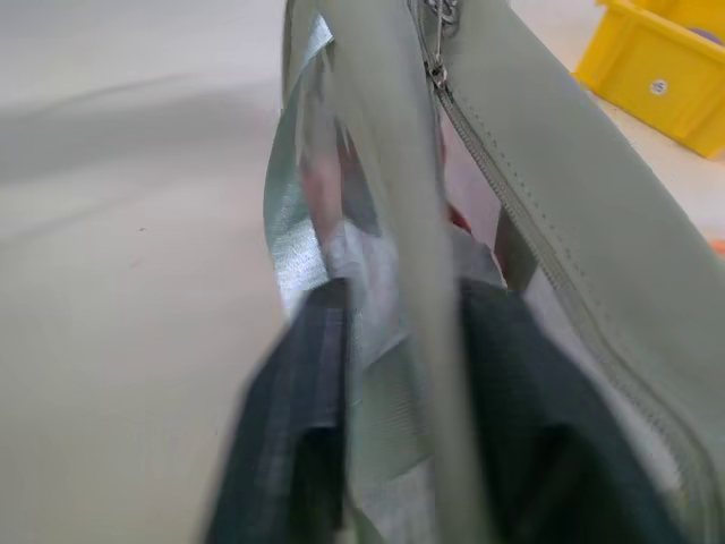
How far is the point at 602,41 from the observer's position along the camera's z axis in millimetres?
413

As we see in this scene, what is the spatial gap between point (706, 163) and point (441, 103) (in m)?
0.421

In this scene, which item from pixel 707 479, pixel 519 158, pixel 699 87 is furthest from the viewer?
pixel 699 87

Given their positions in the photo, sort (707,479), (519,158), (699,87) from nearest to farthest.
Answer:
1. (707,479)
2. (519,158)
3. (699,87)

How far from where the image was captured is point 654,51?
0.382 m

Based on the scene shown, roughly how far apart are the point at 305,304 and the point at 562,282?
0.175ft

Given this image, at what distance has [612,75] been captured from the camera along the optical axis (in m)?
0.418

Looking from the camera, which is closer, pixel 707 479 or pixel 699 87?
pixel 707 479

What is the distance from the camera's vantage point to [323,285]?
0.080 metres

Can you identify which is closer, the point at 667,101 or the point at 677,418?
the point at 677,418

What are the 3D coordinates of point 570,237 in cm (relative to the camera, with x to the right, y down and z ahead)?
(4.5, -0.7, 9.4)

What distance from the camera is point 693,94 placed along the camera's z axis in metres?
0.377

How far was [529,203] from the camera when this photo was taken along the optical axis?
0.098m

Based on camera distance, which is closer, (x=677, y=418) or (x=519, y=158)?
(x=677, y=418)

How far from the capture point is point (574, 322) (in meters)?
0.086

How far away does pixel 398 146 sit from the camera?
3.19 inches

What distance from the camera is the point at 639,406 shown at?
78 mm

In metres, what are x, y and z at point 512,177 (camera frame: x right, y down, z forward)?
(0.035, -0.021, 0.101)

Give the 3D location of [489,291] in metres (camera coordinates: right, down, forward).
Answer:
(0.023, 0.003, 0.076)

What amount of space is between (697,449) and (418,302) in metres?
0.052

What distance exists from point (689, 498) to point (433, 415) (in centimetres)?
4.7
